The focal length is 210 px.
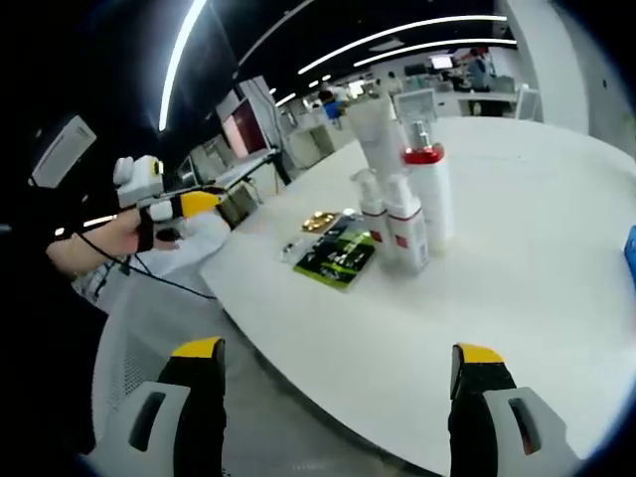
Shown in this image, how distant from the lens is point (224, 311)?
33.6 centimetres

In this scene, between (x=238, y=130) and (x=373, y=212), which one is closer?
(x=373, y=212)

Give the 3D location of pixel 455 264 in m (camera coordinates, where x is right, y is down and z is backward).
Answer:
(0.148, 0.022, -0.217)

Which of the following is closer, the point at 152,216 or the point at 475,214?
the point at 152,216

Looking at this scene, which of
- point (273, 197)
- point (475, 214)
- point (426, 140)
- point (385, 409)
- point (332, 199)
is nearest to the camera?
point (385, 409)

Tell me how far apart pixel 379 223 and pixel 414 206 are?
0.144 feet

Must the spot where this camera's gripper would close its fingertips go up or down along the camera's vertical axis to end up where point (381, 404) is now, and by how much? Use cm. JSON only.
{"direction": "down", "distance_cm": 8.1}

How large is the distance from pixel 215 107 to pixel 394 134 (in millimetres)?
852

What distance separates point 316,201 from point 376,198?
12.86 inches

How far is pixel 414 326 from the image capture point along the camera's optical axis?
0.19m

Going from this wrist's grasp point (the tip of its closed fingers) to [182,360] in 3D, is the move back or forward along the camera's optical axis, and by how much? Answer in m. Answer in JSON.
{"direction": "back", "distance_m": 0.059}

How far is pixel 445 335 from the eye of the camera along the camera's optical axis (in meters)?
0.16

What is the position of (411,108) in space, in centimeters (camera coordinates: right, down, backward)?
(71.1, -120.5, -144.6)

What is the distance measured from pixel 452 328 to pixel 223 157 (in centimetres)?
509.0

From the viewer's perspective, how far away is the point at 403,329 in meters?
0.19

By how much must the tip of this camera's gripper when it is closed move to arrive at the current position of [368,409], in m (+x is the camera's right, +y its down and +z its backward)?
(0.021, 0.086, -0.012)

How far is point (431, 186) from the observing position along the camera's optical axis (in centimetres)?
18.3

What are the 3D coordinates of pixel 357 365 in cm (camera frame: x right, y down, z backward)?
(2.6, 11.5, -17.9)

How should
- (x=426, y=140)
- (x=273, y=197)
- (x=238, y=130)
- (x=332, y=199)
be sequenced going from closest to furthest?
(x=426, y=140)
(x=332, y=199)
(x=273, y=197)
(x=238, y=130)

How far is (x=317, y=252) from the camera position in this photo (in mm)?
338

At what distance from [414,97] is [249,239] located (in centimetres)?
180.0

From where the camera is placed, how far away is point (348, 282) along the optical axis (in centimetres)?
26.3

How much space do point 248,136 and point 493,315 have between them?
91.4 cm

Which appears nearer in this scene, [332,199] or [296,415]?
[296,415]

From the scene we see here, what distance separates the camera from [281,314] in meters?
0.27

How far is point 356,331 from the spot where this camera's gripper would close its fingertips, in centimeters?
9.0

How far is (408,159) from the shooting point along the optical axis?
183 millimetres
